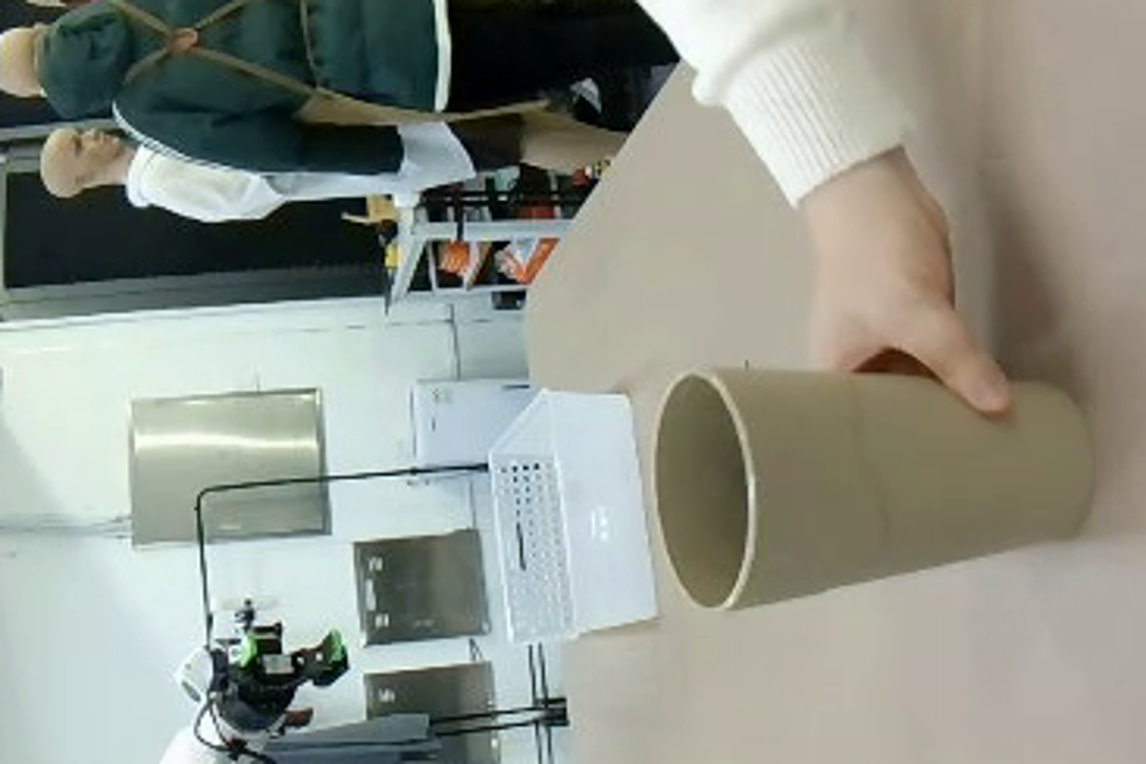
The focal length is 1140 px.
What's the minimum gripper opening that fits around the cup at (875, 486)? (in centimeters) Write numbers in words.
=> Seven centimetres.
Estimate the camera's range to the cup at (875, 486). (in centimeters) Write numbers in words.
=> Thirty-seven centimetres.
